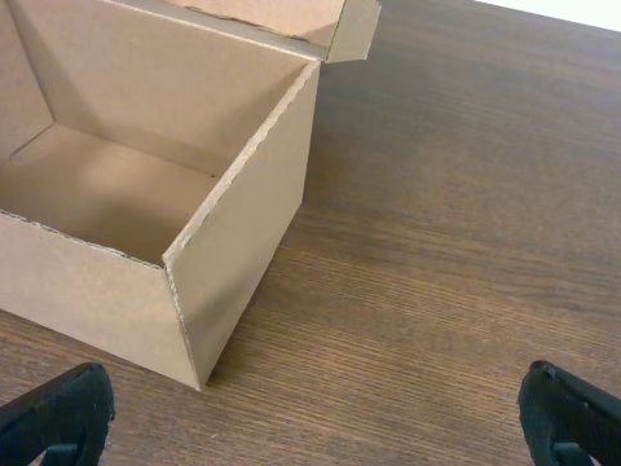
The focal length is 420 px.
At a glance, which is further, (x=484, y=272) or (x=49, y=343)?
(x=484, y=272)

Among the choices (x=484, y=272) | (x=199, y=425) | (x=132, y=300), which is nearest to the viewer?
(x=132, y=300)

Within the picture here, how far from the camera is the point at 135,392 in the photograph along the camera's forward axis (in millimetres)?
195

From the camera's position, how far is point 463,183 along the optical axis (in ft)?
0.991

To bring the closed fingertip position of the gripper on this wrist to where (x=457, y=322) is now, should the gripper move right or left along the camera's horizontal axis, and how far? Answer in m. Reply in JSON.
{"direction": "right", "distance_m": 0.081}

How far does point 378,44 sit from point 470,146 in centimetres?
15.8

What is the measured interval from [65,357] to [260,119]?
0.155m

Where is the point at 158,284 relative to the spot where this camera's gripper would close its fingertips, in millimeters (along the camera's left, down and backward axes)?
(46, -19, -30)

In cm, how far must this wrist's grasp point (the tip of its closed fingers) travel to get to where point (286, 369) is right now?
11.8

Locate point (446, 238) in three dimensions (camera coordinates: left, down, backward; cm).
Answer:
(-8.8, 0.4, -26.8)

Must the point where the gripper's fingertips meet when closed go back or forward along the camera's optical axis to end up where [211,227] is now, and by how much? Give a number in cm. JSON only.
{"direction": "forward", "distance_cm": 4.2}

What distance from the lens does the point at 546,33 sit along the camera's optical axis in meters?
0.471

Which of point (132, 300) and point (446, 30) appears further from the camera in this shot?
point (446, 30)

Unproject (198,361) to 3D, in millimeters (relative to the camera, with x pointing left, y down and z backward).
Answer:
(47, 54, -177)

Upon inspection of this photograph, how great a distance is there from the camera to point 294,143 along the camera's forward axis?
202mm

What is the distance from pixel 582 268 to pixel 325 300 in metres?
0.170

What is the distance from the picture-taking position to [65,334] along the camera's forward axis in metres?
0.208

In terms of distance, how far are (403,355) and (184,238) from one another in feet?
0.465

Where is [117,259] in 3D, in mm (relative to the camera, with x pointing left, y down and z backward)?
(56, 8, -123)

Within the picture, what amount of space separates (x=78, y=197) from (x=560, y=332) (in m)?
0.298

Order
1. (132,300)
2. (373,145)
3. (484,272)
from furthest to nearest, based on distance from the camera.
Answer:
(373,145)
(484,272)
(132,300)

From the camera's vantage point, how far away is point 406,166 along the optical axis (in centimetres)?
30.8

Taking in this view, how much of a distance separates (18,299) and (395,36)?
0.399 metres

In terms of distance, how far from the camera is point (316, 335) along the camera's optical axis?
0.722ft

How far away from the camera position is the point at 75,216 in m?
0.253

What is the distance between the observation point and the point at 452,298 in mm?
242

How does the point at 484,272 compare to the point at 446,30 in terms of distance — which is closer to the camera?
the point at 484,272
